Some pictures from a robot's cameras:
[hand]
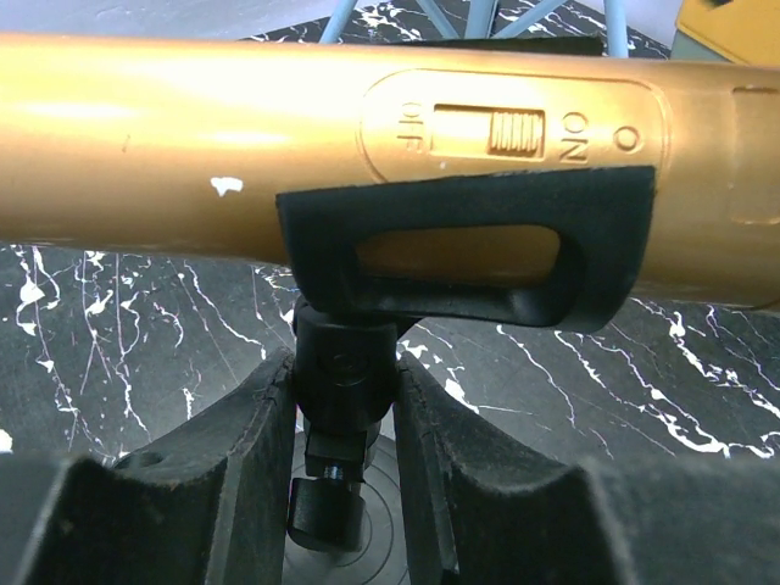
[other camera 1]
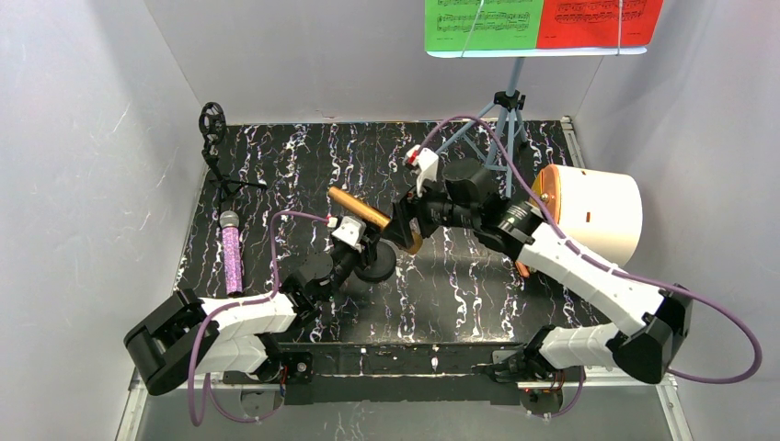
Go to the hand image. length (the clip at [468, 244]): 44 mm
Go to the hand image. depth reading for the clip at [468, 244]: 68 mm
